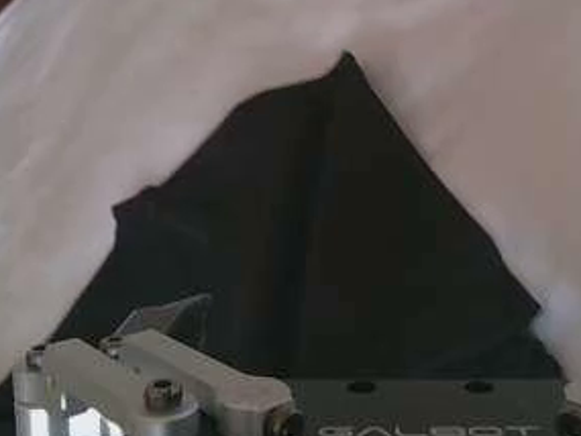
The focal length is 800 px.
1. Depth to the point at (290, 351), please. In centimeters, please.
Somewhere near 33.0 cm.
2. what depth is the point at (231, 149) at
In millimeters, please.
Looks like 444 mm.
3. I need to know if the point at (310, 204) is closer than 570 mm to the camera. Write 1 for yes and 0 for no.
1
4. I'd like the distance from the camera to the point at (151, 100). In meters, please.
The depth is 0.572 m.
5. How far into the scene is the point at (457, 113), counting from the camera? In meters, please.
0.318 m, roughly.
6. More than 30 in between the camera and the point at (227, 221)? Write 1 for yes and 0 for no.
0
